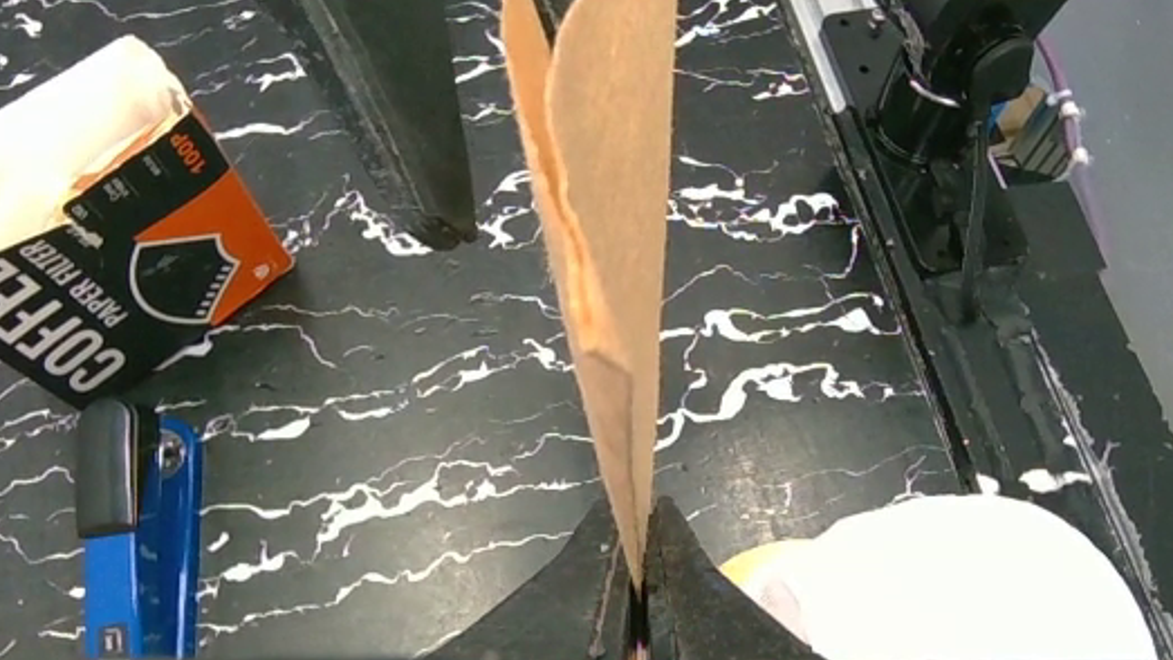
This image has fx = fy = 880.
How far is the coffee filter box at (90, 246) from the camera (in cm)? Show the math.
Physical size ≈ 13.7 cm
Endpoints: (5, 109), (162, 360)
Apparent size = sqrt((162 - 5)^2 + (360 - 109)^2) = 296 px
Distance from the camera = focal length * physical size / apparent size = 880 * 13.7 / 296 = 40.7 cm
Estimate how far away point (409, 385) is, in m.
0.47
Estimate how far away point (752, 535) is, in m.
0.45
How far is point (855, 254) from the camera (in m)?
0.52
